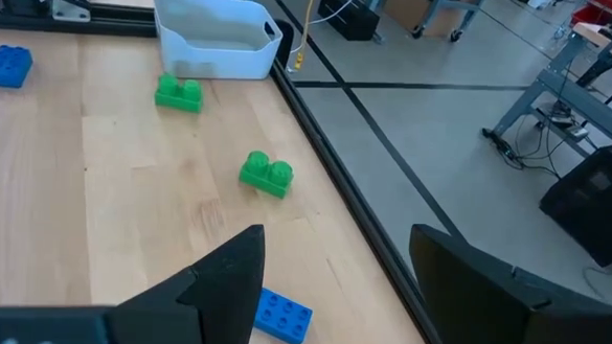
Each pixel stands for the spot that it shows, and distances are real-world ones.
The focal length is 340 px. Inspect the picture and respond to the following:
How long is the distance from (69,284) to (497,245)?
1879 mm

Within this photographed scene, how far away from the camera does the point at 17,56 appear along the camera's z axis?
442 millimetres

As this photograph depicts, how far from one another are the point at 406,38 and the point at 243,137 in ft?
10.734

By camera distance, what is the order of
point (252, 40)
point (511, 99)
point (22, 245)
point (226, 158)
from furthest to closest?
point (511, 99)
point (252, 40)
point (226, 158)
point (22, 245)

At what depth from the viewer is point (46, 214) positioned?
33.3 cm

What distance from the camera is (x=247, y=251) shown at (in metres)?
0.083

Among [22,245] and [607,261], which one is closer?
[22,245]

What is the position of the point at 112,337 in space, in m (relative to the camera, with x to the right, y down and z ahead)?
(-0.021, 0.018, 0.036)

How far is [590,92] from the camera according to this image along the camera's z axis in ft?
6.885

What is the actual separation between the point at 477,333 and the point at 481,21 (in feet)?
17.371

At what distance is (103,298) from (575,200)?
93.62 inches

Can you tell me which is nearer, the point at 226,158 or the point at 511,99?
the point at 226,158

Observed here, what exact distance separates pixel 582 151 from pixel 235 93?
249.5 cm

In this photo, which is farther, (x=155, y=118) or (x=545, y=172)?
(x=545, y=172)

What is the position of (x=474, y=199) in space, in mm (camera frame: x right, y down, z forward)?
(965, 156, 1926)

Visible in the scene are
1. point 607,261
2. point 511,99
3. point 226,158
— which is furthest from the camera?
point 511,99

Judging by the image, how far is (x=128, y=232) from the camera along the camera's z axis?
0.345 meters

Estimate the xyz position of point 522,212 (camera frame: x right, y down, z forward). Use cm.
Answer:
(127.1, 23.9, 196.5)

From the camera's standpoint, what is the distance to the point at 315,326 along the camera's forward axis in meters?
0.332

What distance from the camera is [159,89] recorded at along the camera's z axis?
0.473m

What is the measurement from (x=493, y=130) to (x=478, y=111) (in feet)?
0.850

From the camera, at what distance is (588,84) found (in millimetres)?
2325

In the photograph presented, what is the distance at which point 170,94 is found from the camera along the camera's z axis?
1.569ft
